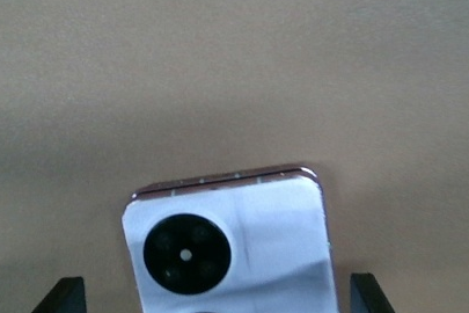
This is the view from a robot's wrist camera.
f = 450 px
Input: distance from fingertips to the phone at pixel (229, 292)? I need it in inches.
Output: approx. 0.2 in
